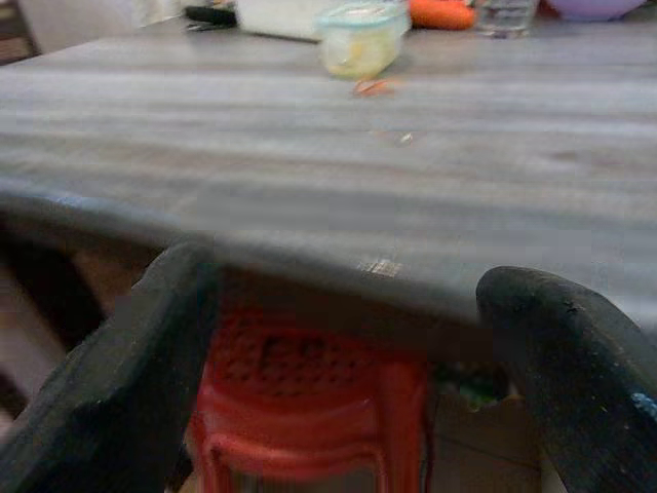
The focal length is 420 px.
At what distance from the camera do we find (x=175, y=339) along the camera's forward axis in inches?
2.80

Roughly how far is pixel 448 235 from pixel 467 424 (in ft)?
2.602

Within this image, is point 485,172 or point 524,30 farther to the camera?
point 524,30

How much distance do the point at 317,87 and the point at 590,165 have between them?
0.225m

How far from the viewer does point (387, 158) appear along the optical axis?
248 mm

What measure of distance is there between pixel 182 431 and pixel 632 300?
0.507 feet

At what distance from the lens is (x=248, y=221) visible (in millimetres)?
211

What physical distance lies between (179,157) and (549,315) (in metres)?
0.250

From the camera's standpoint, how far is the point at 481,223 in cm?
19.3

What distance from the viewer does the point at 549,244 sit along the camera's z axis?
0.580 ft

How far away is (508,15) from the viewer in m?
0.449

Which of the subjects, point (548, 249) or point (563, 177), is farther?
point (563, 177)

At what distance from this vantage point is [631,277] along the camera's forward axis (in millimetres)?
158

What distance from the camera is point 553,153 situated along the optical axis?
237 mm

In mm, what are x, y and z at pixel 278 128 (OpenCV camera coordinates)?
(-38, -84, 297)

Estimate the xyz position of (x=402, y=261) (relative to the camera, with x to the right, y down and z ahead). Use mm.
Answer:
(30, 6, 179)

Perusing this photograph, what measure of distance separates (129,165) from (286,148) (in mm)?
102

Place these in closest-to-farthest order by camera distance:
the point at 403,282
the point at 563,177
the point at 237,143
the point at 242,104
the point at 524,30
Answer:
the point at 403,282, the point at 563,177, the point at 237,143, the point at 242,104, the point at 524,30

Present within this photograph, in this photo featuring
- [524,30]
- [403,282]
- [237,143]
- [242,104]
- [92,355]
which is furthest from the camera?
[524,30]

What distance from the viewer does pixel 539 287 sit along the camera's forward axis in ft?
0.276

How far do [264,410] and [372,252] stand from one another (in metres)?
0.294

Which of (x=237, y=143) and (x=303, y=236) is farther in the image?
(x=237, y=143)

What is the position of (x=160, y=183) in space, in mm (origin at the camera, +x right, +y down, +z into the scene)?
(-101, -37, 247)
